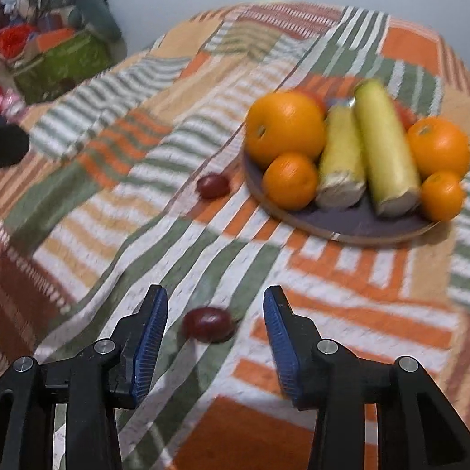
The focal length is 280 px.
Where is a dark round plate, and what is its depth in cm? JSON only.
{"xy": [356, 225], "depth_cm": 17.0}
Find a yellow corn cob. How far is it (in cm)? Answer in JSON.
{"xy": [340, 189], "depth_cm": 17.6}
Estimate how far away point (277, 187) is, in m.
0.179
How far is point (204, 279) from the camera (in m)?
0.170
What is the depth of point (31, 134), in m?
0.320
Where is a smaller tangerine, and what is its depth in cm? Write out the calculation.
Location: (290, 178)
Opposite edges: (272, 162), (311, 201)
Size in pixels = sqrt((311 - 272)**2 + (201 - 162)**2) = 55 px
True size ~ 3.7 cm
Depth = focal length * true size / size in pixels = 280 * 3.7 / 55 = 18.8 cm
